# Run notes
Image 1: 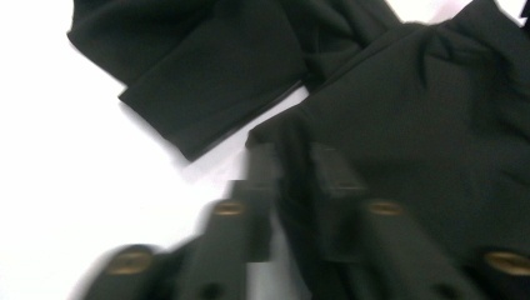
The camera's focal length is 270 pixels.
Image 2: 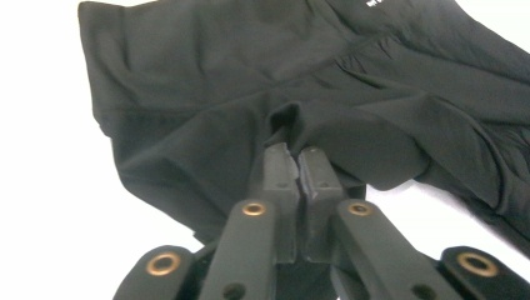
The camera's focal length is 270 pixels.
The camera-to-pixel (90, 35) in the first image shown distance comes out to 11.8 cm.
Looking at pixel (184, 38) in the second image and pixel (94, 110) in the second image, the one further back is pixel (184, 38) in the second image.
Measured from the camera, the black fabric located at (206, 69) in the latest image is 18.7 cm away.
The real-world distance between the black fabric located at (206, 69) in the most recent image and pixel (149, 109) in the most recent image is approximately 5.0 cm.
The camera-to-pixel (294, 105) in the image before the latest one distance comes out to 13.0 cm.
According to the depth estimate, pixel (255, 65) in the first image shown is 12.8 cm from the camera.
